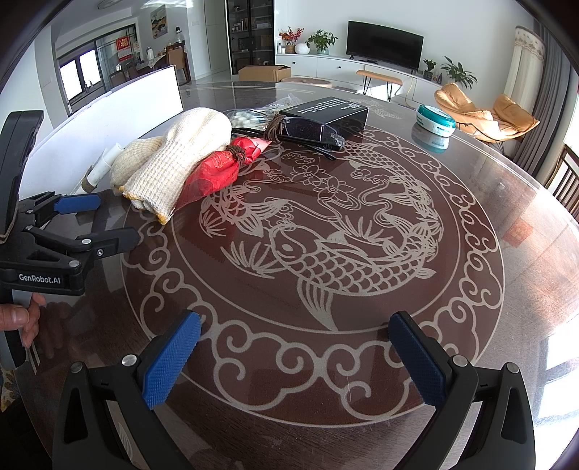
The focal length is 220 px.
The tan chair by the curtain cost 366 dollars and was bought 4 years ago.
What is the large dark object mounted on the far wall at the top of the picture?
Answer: It is a flat-screen television.
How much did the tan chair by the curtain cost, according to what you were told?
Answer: The tan chair cost 366 dollars.
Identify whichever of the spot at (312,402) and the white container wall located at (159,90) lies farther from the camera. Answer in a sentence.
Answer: The white container wall located at (159,90) is farther.
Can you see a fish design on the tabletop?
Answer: Yes, there is one.
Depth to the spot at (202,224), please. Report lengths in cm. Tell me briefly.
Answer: Somewhere near 15.6 cm.
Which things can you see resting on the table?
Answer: Pale knitted gloves, a red packet, a black box, a round teal-and-white tin and a white container.
